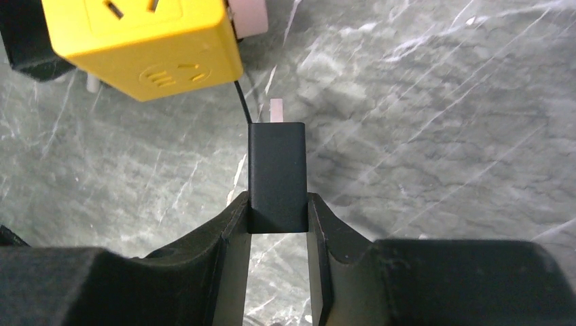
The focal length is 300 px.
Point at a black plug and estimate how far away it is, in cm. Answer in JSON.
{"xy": [276, 176], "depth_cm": 13.6}
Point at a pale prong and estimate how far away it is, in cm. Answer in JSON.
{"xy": [276, 109], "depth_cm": 14.9}
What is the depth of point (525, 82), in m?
0.13
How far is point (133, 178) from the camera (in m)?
0.23
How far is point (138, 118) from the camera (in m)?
0.22
